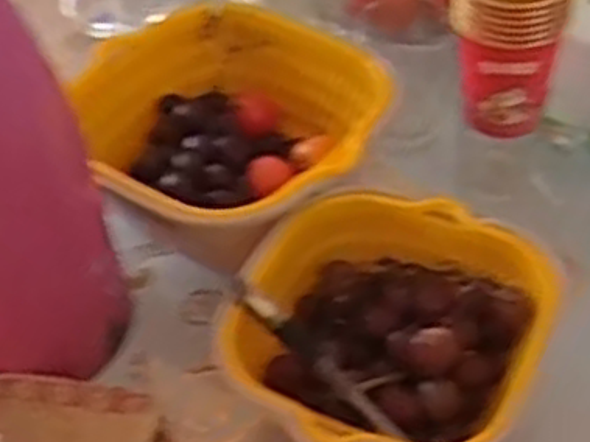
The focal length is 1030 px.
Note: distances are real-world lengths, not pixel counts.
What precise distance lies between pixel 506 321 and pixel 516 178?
18.6cm

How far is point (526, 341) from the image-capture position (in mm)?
584

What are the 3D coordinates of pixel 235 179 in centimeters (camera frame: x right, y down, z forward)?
(-4.0, -2.8, 69.9)

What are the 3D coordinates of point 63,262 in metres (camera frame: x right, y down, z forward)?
(-0.135, 0.024, 0.599)

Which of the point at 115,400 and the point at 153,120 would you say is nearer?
the point at 115,400

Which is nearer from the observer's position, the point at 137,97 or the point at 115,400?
the point at 115,400

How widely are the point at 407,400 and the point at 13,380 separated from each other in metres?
0.231

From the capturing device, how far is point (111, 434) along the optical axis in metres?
0.595

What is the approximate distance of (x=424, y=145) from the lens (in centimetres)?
78.7

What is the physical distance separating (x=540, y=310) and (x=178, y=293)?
0.243m

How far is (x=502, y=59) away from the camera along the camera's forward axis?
652mm

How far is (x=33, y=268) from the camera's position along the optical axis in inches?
23.32

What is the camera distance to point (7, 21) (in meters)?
0.517

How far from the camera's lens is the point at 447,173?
0.770 meters

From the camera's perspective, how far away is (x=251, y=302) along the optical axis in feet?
1.879

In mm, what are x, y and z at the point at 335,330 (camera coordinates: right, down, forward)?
(24, 64, 599)

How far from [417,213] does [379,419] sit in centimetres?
13.9

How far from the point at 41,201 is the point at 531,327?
0.287 m

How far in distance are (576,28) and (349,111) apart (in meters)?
0.168

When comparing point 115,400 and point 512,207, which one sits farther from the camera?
point 512,207

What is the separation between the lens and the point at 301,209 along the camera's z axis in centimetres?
63.7
